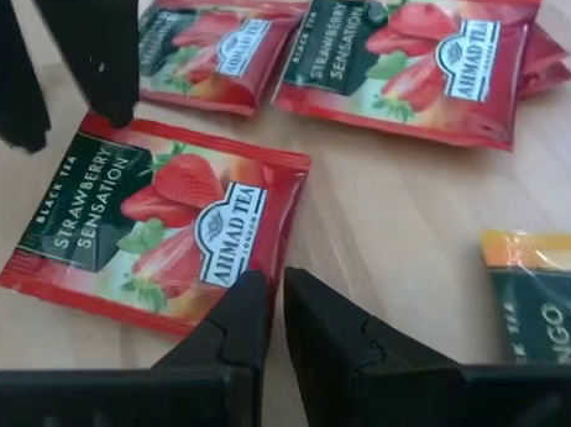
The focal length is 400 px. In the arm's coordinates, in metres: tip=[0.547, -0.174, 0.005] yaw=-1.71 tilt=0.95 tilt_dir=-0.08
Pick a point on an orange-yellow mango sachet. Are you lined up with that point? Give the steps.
Orange-yellow mango sachet: pixel (564, 290)
Going straight down, the gripper lands at: (270, 284)
Gap right in the picture ≈ 0.069 m
Gap up in the picture ≈ -0.010 m
Picture right, in the arm's axes = (cos(yaw), sin(yaw)) = (cos(-1.71), sin(-1.71)) = (-0.139, -0.990)
Picture up, in the arm's axes = (-sin(yaw), cos(yaw)) = (0.990, -0.139)
Move = gap right * picture right + gap up * picture up = 0.069 * (-0.139, -0.990) + (-0.010) * (0.990, -0.139) = (-0.019, -0.067) m
Goal = tip + move = (0.547, -0.174) + (-0.019, -0.067) = (0.528, -0.241) m
Length of the move = sqrt((-0.019)^2 + (-0.067)^2) = 0.070 m
Lined up (within 0.02 m)? 0.070 >= 0.02, so no
